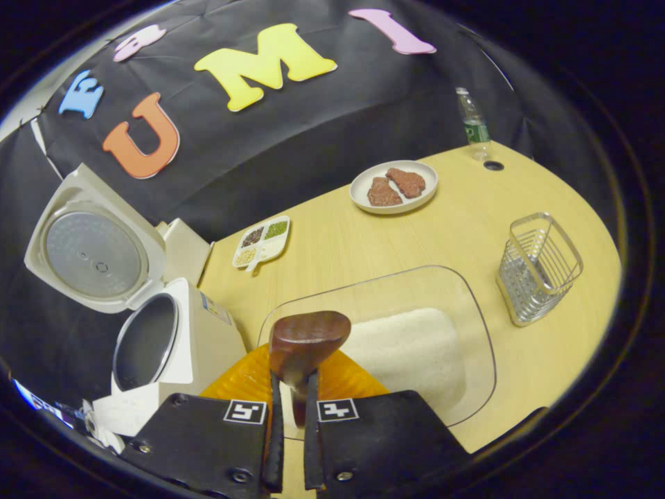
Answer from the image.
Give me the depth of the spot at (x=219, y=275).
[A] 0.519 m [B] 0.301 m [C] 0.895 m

[A] 0.519 m

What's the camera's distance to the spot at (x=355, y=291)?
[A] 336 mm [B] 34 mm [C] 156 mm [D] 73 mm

[A] 336 mm

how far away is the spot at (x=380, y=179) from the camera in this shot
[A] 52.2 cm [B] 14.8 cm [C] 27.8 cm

[A] 52.2 cm

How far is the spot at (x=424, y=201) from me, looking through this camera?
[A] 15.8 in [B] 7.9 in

[A] 15.8 in

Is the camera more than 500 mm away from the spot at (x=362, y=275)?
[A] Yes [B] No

[B] No

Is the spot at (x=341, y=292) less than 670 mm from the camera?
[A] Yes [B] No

[A] Yes

